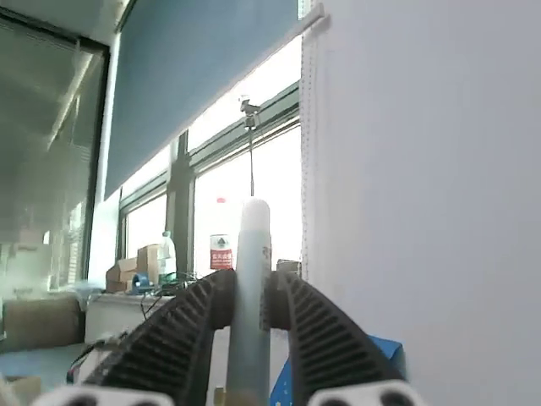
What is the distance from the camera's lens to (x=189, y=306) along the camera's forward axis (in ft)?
0.34

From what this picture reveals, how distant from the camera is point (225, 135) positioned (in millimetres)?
1321

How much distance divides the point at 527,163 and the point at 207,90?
1.05 m

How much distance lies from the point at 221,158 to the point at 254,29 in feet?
1.42

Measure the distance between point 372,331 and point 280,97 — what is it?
0.70 metres

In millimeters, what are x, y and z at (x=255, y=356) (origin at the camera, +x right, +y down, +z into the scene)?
(-7, 48, 119)

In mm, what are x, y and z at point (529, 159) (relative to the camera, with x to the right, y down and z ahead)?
(282, -49, 430)

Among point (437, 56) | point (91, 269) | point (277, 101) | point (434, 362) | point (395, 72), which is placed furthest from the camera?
point (91, 269)

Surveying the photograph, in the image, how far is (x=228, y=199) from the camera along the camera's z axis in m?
1.15

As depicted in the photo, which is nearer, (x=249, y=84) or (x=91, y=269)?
(x=249, y=84)

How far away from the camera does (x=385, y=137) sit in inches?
23.67

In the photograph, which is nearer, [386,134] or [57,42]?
[386,134]

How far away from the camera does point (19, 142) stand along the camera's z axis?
2235mm

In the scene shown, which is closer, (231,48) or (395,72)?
(395,72)

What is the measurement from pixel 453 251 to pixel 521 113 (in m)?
0.18

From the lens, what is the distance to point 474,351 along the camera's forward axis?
441 millimetres

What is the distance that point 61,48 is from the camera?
96.50 inches

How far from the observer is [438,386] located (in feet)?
1.53

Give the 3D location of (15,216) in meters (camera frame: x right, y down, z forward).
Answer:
(-1.492, 0.077, 2.165)

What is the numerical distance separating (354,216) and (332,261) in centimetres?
8.7

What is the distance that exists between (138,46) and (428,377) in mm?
2239

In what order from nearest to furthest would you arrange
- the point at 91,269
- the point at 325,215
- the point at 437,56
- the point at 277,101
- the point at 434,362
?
the point at 434,362 → the point at 437,56 → the point at 325,215 → the point at 277,101 → the point at 91,269

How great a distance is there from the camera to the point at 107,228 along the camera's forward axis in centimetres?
234.7
